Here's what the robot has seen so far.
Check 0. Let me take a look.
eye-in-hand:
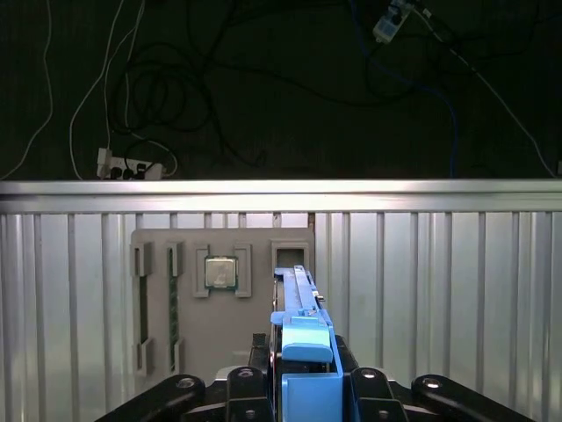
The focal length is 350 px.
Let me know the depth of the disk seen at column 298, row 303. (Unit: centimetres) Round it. 16 centimeters
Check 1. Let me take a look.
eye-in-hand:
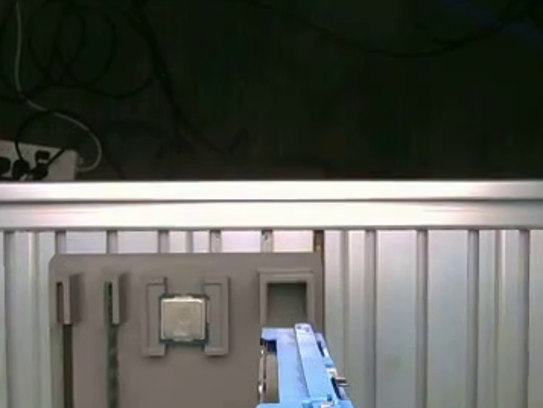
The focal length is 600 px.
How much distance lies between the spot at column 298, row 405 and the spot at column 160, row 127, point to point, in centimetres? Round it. 121 centimeters
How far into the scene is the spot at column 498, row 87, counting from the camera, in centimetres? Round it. 132 centimeters
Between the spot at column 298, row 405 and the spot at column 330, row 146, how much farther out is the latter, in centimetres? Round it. 116 centimeters
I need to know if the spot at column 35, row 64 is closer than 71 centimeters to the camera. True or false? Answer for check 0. false
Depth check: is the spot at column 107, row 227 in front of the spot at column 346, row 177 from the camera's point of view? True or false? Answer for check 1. true
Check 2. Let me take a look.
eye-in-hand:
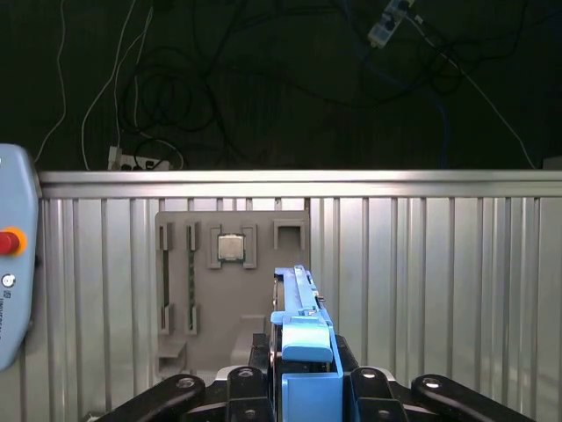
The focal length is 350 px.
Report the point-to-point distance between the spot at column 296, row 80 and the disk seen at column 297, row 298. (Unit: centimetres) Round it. 126 centimeters
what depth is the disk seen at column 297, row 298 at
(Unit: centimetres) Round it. 17 centimeters
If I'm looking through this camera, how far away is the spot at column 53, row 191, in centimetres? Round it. 47 centimeters
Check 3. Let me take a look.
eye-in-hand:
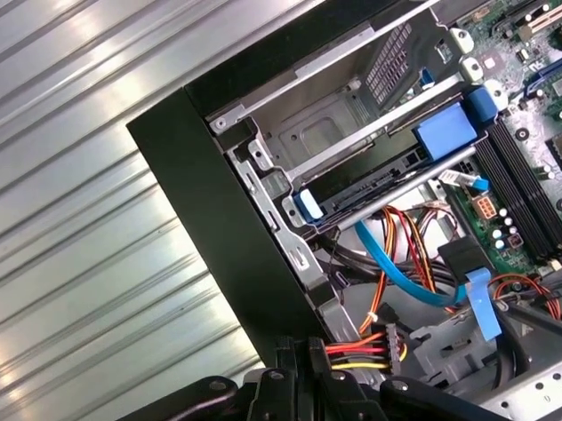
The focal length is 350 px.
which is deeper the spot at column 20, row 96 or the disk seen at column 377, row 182 the spot at column 20, row 96
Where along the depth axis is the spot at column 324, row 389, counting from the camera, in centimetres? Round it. 10 centimeters
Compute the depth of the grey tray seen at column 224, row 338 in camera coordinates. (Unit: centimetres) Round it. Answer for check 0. 40 centimeters
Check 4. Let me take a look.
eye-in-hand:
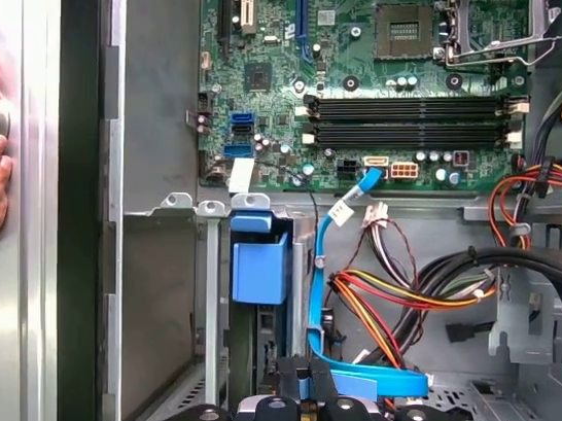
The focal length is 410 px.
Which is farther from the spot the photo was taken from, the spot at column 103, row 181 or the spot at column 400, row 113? the spot at column 400, row 113
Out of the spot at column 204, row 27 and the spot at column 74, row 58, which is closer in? the spot at column 74, row 58
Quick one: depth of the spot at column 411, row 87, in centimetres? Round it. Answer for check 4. 30 centimeters
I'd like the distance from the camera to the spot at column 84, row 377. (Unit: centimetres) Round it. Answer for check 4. 17 centimeters
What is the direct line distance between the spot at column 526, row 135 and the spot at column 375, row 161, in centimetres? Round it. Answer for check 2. 59 centimeters
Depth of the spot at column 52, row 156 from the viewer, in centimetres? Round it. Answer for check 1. 129 centimeters
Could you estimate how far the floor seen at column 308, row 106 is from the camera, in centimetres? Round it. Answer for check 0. 123 centimeters
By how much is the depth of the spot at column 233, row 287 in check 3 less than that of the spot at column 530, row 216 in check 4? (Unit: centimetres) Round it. 9 centimeters
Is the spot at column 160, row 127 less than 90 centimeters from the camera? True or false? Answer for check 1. false
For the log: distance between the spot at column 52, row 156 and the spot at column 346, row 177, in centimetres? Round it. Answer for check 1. 63 centimeters
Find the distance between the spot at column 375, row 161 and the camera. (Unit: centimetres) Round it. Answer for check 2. 132 centimeters
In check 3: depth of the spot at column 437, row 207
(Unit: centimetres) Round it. 32 centimeters
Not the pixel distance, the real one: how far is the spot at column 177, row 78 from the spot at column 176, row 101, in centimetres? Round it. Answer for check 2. 9 centimeters
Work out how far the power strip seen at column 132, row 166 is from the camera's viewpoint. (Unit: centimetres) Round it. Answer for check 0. 121 centimeters
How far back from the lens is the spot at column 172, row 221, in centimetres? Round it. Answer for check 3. 35 centimeters
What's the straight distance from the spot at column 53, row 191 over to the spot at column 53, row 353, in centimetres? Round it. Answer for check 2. 23 centimeters
